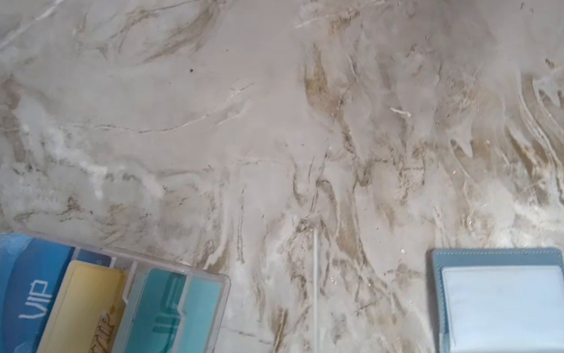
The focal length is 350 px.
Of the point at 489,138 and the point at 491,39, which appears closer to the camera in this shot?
the point at 489,138

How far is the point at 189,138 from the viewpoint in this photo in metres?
0.300

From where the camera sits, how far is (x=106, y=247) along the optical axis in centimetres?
27.7

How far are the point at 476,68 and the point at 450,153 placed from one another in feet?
0.267

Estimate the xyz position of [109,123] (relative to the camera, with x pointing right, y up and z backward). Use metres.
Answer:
(-0.138, 0.038, -0.307)

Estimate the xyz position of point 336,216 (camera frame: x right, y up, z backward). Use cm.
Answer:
(4.4, -3.1, -27.5)

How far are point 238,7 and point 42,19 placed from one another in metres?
0.167

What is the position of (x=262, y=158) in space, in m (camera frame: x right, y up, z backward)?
(-0.014, 0.012, -0.292)

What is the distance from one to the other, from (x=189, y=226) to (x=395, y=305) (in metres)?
0.167

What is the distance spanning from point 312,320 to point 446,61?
237 millimetres

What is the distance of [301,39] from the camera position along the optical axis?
322 millimetres

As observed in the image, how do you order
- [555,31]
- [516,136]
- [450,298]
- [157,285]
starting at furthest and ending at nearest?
1. [555,31]
2. [516,136]
3. [450,298]
4. [157,285]

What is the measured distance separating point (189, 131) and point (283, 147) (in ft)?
0.254

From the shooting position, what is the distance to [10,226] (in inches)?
11.24

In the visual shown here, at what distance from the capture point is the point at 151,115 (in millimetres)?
307

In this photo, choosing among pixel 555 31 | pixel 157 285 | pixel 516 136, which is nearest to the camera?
pixel 157 285

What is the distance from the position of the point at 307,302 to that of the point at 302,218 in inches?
2.34

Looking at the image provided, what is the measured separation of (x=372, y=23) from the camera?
0.324 meters

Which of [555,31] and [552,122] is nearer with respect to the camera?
[552,122]

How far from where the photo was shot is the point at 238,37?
1.066 ft

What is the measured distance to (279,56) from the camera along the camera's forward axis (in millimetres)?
318

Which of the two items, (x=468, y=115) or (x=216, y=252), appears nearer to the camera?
(x=216, y=252)

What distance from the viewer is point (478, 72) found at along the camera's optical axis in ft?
1.002
